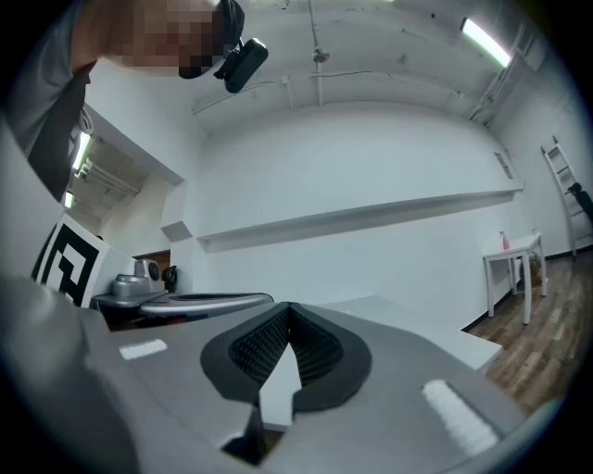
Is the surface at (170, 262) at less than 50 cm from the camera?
No.

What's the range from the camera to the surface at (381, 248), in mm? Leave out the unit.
1123

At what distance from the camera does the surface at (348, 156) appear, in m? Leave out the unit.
1.226

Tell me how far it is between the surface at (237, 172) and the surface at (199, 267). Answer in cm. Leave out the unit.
108.8

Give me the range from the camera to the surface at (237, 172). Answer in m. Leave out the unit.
1.398

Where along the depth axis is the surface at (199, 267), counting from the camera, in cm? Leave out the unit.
125.7

